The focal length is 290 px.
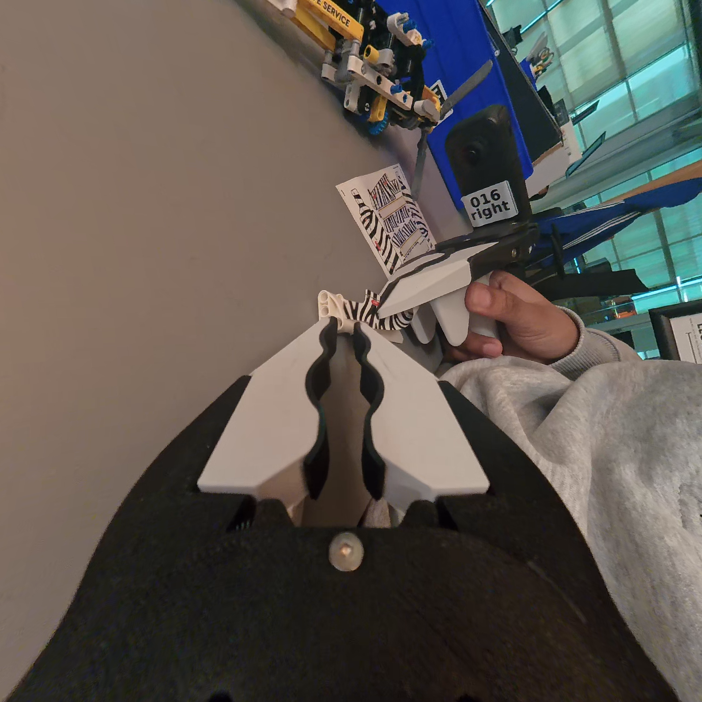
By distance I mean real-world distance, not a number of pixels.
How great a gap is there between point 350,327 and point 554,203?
5.794 metres

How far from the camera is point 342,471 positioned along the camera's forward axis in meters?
0.150

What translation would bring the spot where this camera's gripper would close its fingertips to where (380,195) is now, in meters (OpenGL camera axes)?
(0.026, 0.123, -0.109)

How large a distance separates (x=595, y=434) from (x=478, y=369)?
8.3cm

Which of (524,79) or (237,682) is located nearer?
(237,682)

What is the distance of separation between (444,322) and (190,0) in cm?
22.0

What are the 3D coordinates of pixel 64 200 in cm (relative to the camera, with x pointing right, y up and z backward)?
(-8.9, 4.7, -9.2)

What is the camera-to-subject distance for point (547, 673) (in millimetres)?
38

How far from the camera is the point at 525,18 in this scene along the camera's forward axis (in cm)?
459.6

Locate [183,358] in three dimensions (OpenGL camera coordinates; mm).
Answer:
(-61, -3, -107)

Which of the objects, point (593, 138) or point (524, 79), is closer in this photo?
point (524, 79)

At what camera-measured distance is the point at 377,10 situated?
0.203 m

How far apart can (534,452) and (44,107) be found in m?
0.260

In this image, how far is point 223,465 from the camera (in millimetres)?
68

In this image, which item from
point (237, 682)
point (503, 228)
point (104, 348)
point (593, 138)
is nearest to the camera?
point (237, 682)

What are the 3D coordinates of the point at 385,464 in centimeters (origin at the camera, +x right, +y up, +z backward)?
(0.8, -2.7, -6.9)

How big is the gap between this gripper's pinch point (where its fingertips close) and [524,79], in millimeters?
451

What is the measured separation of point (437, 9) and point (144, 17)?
367 mm

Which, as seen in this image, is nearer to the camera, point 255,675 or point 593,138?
point 255,675

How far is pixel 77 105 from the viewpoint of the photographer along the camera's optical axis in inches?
3.96

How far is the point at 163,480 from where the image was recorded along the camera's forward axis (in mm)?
65

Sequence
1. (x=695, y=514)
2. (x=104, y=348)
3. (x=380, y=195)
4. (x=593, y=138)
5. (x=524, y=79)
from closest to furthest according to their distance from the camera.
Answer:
(x=104, y=348)
(x=695, y=514)
(x=380, y=195)
(x=524, y=79)
(x=593, y=138)

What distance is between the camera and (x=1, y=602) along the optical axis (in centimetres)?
6.5

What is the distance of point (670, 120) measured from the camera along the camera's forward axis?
427.6 cm

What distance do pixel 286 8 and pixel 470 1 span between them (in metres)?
0.275

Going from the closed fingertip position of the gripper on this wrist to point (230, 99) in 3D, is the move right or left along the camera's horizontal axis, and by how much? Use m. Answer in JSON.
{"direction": "left", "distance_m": 0.063}

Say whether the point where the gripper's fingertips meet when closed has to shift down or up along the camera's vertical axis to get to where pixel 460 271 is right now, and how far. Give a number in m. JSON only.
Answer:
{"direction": "up", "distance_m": 0.034}
